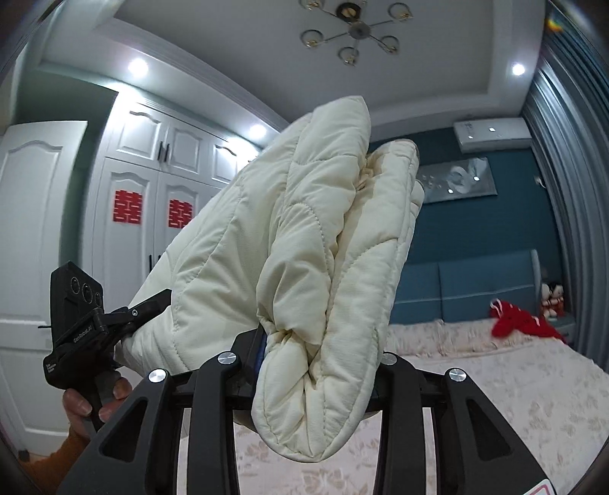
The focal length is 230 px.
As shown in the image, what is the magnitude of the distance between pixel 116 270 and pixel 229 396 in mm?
1332

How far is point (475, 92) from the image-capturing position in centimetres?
139.8

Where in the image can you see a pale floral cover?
(495, 385)

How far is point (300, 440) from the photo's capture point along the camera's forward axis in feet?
0.202

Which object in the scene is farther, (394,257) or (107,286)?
(107,286)

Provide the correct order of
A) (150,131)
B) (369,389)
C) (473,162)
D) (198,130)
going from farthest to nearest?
(473,162)
(198,130)
(150,131)
(369,389)

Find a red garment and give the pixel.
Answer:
(522,316)

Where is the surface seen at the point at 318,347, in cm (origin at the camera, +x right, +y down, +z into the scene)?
(0.5, 3.5, 8.6)

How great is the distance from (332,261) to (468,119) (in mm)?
2664

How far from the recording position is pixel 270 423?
0.214 ft

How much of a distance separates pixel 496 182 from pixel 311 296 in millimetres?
2443

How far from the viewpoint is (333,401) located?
68 millimetres

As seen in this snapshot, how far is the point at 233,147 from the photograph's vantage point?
1.851 m

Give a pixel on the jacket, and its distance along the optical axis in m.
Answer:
(320,244), 0.097 m

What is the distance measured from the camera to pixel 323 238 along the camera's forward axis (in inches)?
3.86

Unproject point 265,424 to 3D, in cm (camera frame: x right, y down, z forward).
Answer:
(-1.4, 5.8, 6.5)

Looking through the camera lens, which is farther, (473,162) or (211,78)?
(473,162)

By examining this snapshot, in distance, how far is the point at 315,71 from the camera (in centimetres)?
148.3

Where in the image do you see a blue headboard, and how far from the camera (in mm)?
(464, 293), 1571 mm

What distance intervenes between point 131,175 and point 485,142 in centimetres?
286.4

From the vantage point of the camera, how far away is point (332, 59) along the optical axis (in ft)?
4.454
